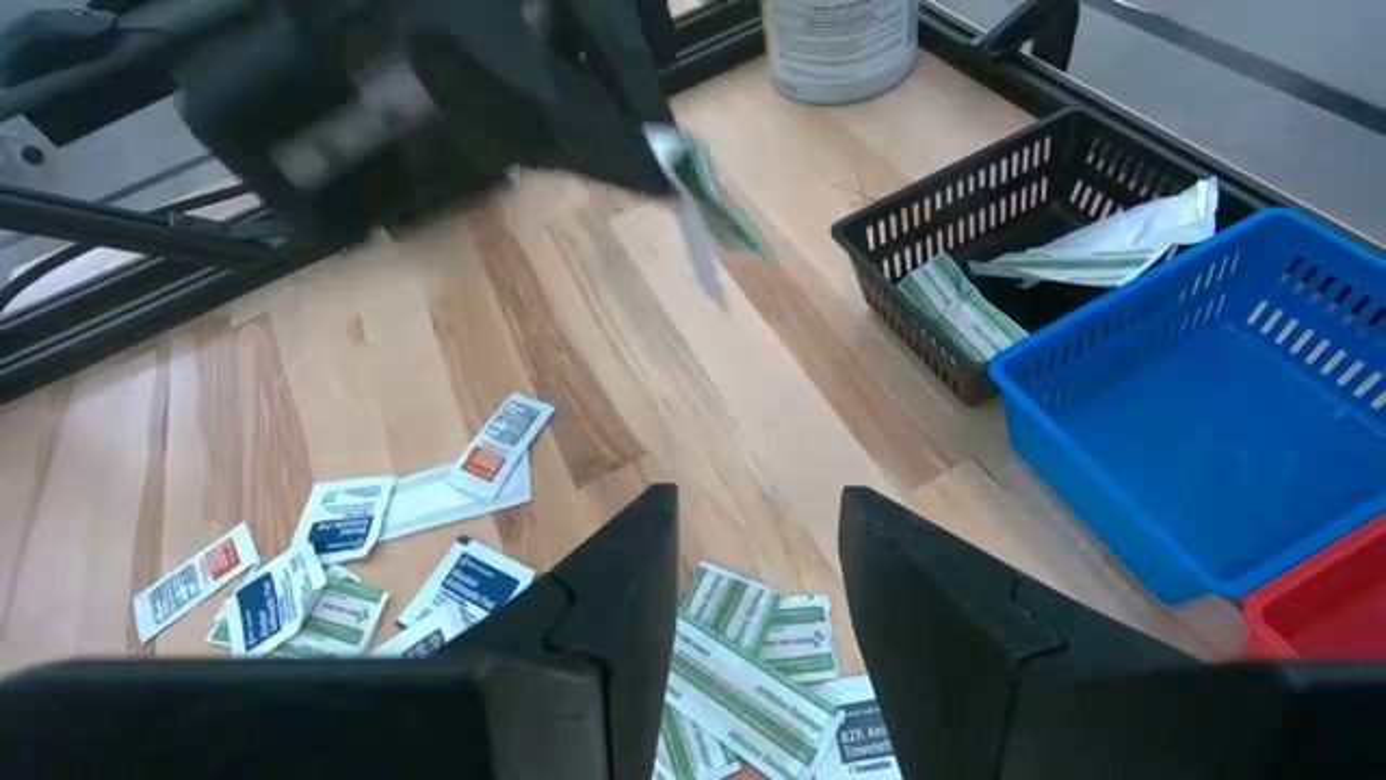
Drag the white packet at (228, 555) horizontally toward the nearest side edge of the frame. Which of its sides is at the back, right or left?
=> Right
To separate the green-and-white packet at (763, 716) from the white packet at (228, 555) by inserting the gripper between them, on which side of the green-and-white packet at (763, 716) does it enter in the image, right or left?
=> Left
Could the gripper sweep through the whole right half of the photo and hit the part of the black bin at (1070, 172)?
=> Yes
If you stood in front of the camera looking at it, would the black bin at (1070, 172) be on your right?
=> No
